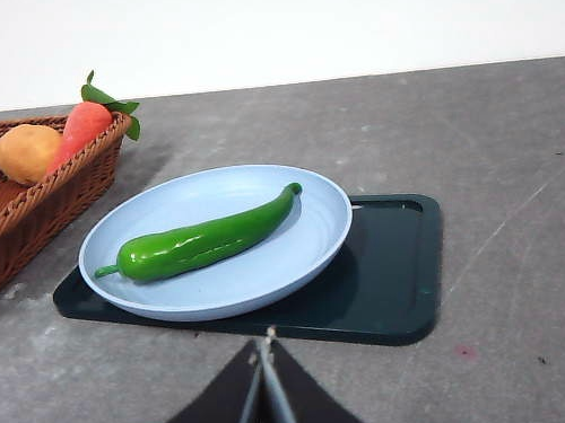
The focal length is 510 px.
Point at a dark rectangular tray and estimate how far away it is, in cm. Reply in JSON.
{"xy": [374, 296], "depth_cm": 32.2}
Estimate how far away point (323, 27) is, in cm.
66.7
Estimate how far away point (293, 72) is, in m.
0.709
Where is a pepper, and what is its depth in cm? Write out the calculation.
Pixel: (164, 255)
Edges: (195, 225), (209, 264)
Size in pixels = sqrt((209 - 195)**2 + (264 - 225)**2) = 41 px
Real size ~ 3.0 cm
Distance from the camera = focal length * real size / size in pixels = 510 * 3.0 / 41 = 37.3 cm
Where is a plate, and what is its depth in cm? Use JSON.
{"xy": [238, 284], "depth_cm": 35.0}
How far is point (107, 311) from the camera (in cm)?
35.3
